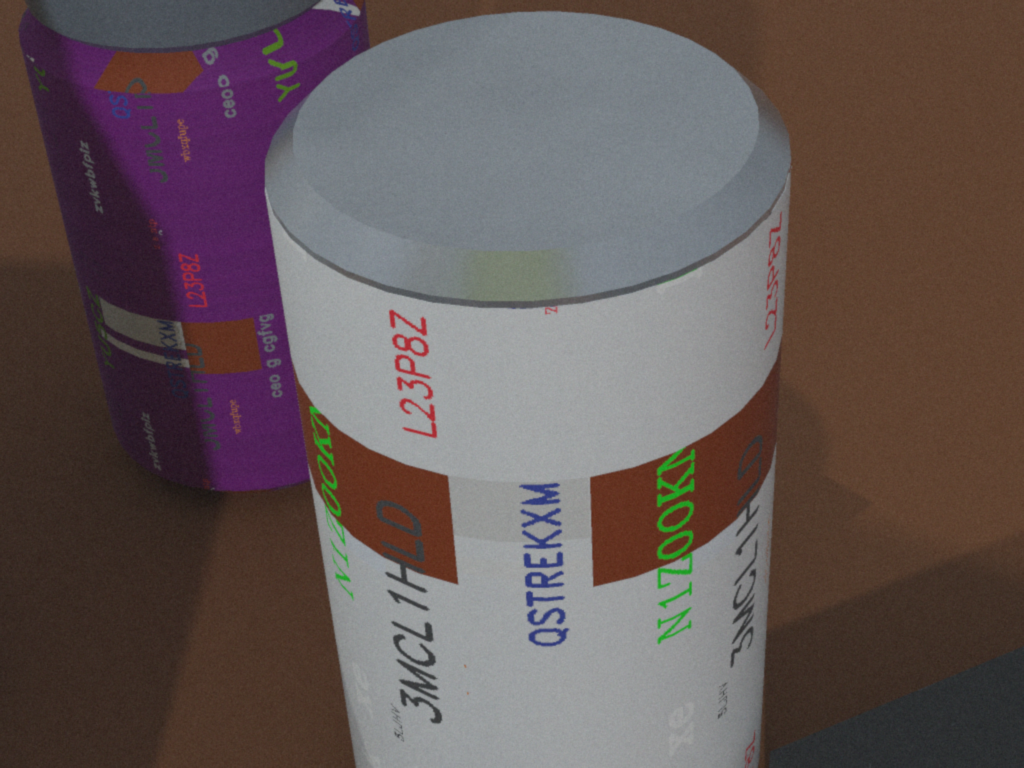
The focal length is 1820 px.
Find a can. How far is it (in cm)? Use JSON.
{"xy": [539, 388], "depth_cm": 21.1}
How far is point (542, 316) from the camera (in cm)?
20.4
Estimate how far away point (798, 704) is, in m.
0.309
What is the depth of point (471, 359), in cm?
20.9
